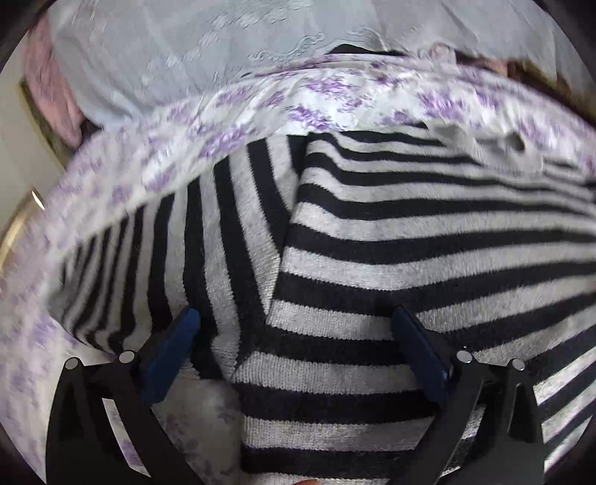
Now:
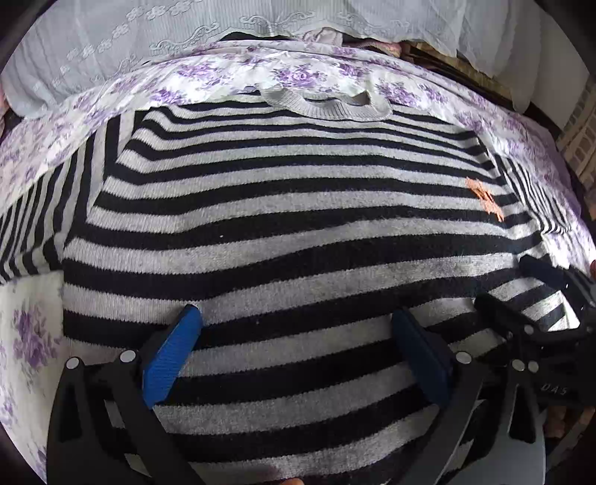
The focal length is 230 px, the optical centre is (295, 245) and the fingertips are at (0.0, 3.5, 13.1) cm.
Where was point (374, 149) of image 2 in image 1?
[556, 221]
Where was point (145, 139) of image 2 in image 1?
[325, 185]
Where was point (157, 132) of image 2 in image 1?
[333, 172]
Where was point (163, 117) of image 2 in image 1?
[333, 150]
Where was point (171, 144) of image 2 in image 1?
[356, 192]
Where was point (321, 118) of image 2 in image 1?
[499, 170]
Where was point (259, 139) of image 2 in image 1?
[464, 201]
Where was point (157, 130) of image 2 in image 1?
[332, 170]
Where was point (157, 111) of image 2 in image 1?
[323, 140]
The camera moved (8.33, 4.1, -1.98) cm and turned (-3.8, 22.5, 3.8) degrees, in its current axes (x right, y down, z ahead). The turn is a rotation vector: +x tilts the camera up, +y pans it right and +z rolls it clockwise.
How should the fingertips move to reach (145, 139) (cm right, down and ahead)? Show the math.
Same point in image 1: (325, 185)
Lens distortion: too large to triangulate
Depth by eye ≈ 13.9 cm
Right of the camera ≈ -11.9 cm
Down from the camera ≈ -8.4 cm
From the fingertips = (right, down, depth) − fingertips = (-11.9, -8.4, 13.9) − (0.0, 3.5, 13.1) = (-11.9, -11.9, 0.8) cm
If I closed now, would that point be between the fingertips? no
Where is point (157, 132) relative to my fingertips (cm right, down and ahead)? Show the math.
Same point in image 1: (333, 172)
Lens distortion: too large to triangulate
Depth by eye ≈ 15.2 cm
Right of the camera ≈ -11.8 cm
Down from the camera ≈ -9.6 cm
From the fingertips = (right, down, depth) − fingertips = (-11.8, -9.6, 15.2) − (0.0, 3.5, 13.1) = (-11.8, -13.1, 2.1) cm
If I closed now, would that point be between the fingertips? no
